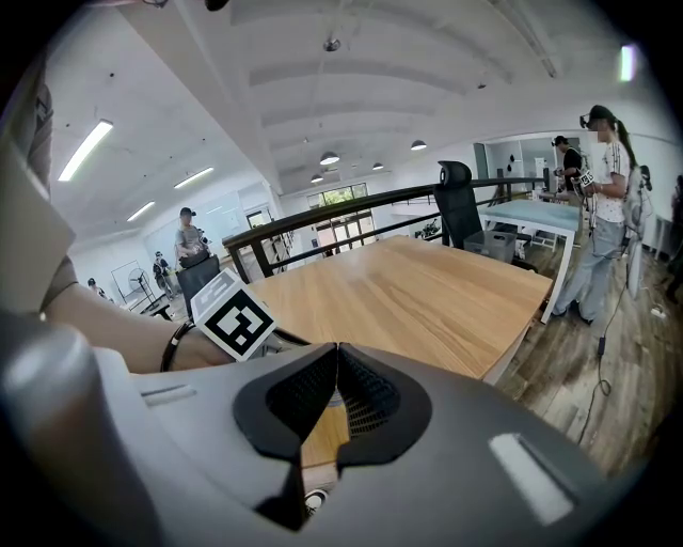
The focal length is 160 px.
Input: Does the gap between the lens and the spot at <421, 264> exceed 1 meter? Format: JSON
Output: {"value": false}
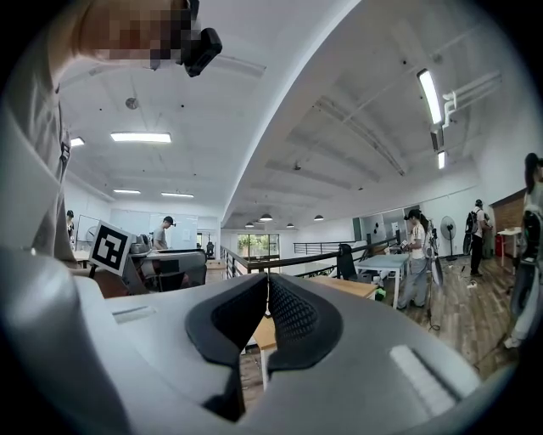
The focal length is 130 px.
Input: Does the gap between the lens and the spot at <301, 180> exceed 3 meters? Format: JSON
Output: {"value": true}
